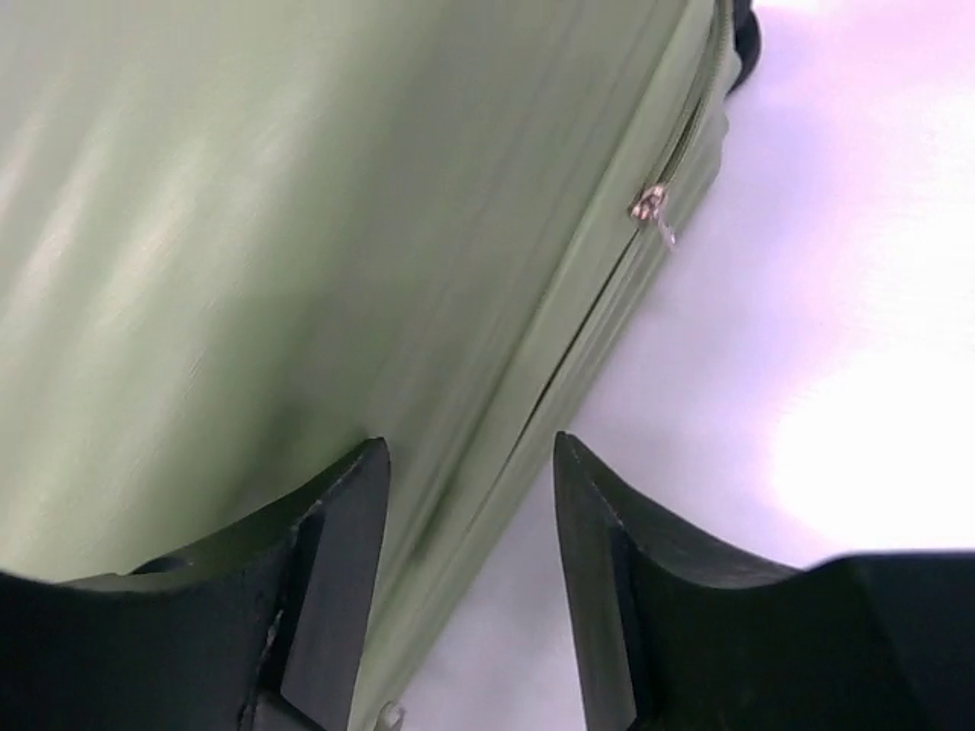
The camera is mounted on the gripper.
<question>Left or right: where is the luggage near 306,227 relative to the jaws? Tell me briefly.</question>
<answer>From what I can see, left.</answer>
<question>what's the forward distance to the luggage near 306,227 from the fingertips along the gripper's axis
[cm] Tell me briefly.</question>
<answer>1.0 centimetres more.</answer>
